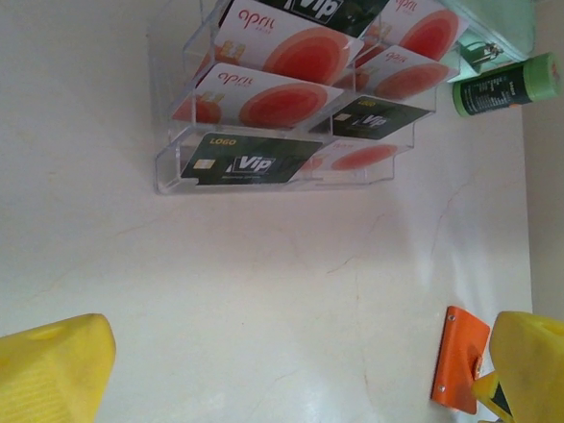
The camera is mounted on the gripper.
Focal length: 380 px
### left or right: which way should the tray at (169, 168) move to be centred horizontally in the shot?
right

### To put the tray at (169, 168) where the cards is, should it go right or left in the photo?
right

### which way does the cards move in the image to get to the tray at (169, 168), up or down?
down

